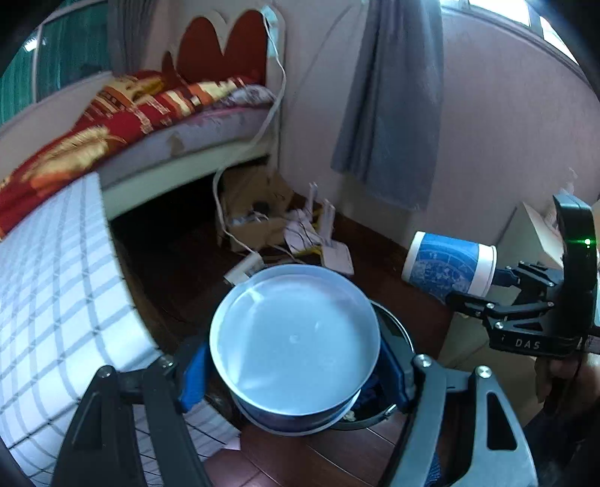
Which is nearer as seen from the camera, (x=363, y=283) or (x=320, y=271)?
(x=320, y=271)

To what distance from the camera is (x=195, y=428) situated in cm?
20.3

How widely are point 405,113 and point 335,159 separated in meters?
0.243

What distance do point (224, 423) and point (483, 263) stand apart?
1.170 ft

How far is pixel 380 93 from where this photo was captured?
0.422m

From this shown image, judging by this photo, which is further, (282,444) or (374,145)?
(374,145)

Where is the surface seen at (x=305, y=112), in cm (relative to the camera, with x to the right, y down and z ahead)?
(4.4, -56.2, 76.8)

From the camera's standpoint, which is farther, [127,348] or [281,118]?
[281,118]

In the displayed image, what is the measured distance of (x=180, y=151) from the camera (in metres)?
0.601

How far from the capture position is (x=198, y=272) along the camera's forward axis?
2.437 feet

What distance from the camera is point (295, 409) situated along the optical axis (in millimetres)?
71

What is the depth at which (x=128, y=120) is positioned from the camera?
16.79 inches

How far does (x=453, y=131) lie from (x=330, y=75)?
45.4 centimetres

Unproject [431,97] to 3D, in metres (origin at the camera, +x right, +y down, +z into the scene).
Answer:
(0.302, -0.348, 0.344)

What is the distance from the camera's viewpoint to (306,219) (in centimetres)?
94.5

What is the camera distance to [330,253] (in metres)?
0.777

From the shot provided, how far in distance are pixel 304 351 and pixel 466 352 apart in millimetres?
513
